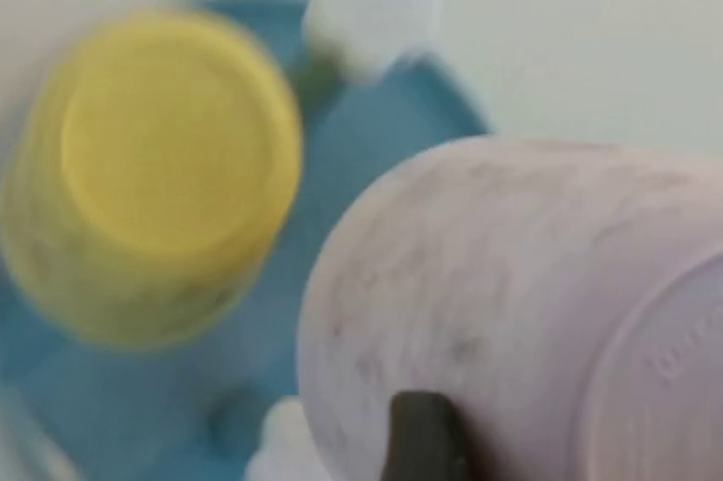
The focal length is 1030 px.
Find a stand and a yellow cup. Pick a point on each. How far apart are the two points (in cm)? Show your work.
Stand: pixel (421, 115), depth ≈ 40.0 cm
Yellow cup: pixel (153, 169), depth ≈ 21.8 cm
Gap across the image ≈ 8.0 cm
Depth gap = 40.0 − 21.8 = 18.2 cm
Total distance = √(gap across the image² + depth gap²) = √(8.0² + 18.2²) = 19.9 cm
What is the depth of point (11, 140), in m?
0.372
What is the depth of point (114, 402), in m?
0.364
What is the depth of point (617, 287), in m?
0.112
